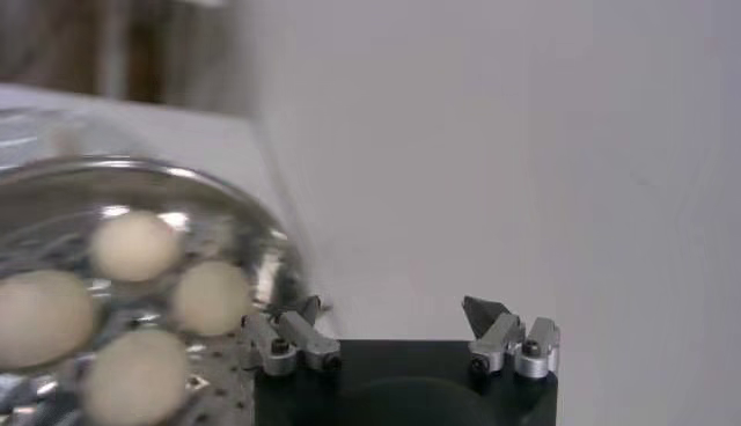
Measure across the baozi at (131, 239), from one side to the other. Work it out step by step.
Physical size ≈ 6.6 cm
Opposite edges: (120, 216), (150, 278)
Size in the image = √((150 - 120)² + (278 - 216)²) = 69 px
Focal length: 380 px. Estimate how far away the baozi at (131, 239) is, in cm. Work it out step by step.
Distance from the camera = focal length · physical size / size in the image = 380 · 6.6 / 69 = 36.3 cm
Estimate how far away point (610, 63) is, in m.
0.298
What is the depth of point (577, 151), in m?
0.317
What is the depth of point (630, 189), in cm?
28.7
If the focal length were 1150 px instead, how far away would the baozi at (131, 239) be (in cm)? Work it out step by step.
Distance from the camera = focal length · physical size / size in the image = 1150 · 6.6 / 69 = 110.0 cm
